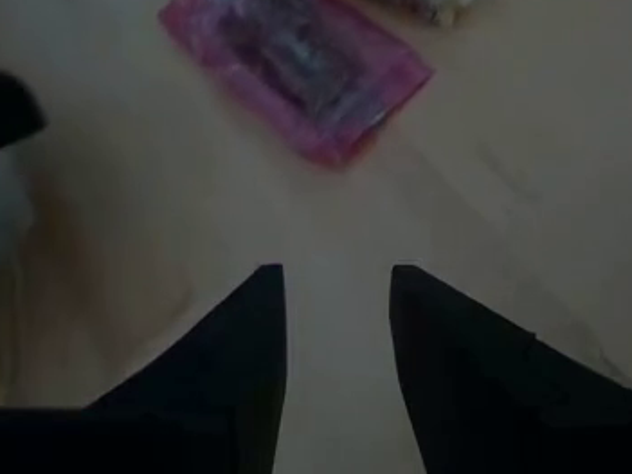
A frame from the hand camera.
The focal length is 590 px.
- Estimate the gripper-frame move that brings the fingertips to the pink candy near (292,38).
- Left: 0.9 centimeters; up: 3.0 centimeters; forward: 13.0 centimeters
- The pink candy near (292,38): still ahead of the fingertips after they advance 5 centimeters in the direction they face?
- Yes
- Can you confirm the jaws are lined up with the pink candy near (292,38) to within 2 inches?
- Yes
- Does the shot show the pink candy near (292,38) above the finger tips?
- Yes
